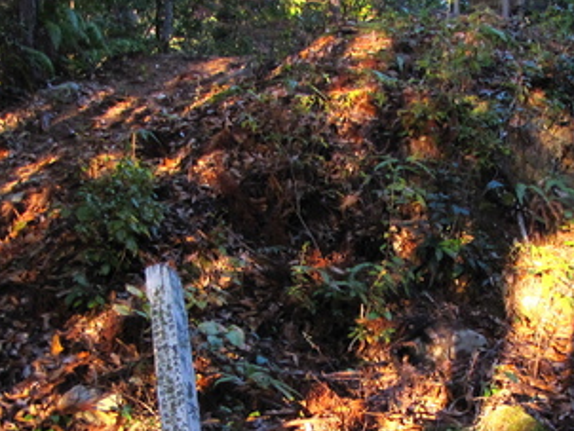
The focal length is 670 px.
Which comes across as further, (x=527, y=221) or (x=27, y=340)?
(x=527, y=221)

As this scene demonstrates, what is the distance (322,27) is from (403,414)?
7.06 metres

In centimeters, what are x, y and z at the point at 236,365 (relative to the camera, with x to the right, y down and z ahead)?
(-36, 110, 487)

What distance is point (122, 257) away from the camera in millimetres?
5668

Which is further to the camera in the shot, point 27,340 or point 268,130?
point 268,130

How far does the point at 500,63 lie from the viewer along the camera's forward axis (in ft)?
27.8

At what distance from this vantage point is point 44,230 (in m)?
6.23

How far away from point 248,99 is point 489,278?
368 centimetres

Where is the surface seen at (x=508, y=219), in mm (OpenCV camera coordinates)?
(2249, 34, 6597)

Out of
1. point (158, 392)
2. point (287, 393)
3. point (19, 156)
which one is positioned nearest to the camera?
point (158, 392)

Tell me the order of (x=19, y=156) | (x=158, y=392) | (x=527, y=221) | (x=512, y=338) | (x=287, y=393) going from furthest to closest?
(x=19, y=156)
(x=527, y=221)
(x=512, y=338)
(x=287, y=393)
(x=158, y=392)

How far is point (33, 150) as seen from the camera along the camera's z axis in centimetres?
850

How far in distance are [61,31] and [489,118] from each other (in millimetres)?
8228

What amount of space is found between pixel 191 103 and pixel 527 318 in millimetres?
5188

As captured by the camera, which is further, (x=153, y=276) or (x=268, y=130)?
(x=268, y=130)

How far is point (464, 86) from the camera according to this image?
25.3 feet

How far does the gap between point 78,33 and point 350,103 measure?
689 centimetres

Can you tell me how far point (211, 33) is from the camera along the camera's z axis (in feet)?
54.3

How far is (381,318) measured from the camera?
5368 mm

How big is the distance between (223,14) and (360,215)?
1253 cm

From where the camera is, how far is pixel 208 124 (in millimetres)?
7895

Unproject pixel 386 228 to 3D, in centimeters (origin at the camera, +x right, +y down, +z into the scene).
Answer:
(93, 13, 613)

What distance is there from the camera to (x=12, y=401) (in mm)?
4666
